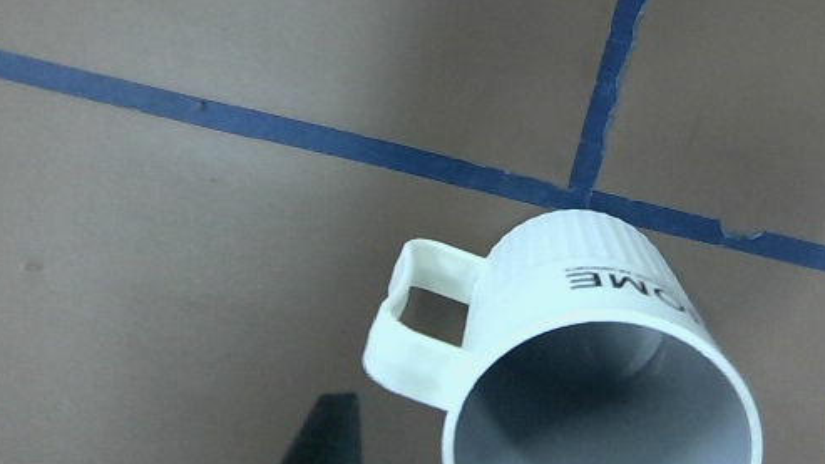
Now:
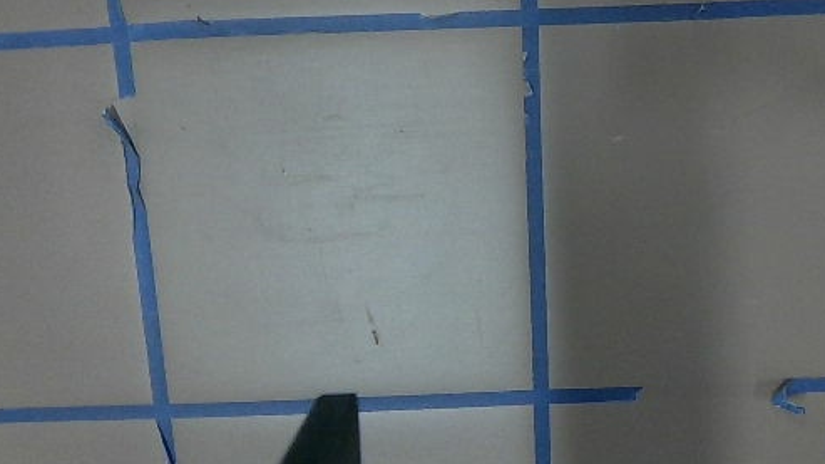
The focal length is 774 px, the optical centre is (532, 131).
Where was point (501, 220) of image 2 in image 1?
out of view
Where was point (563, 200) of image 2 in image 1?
out of view
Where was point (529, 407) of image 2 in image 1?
out of view
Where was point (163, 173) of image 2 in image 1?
out of view
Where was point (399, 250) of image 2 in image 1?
out of view
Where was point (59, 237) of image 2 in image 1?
out of view
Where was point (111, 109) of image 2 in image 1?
out of view
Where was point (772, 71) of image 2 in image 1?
[317, 236]
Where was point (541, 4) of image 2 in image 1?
out of view
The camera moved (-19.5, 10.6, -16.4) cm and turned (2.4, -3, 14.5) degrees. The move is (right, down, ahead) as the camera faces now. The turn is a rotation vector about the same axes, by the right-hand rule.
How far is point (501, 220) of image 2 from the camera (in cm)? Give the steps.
In image 1: out of view, so can't triangulate
Depth by eye ~ 47.3 cm
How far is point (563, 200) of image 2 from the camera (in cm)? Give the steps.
In image 1: out of view, so can't triangulate
Depth by eye ~ 47.2 cm
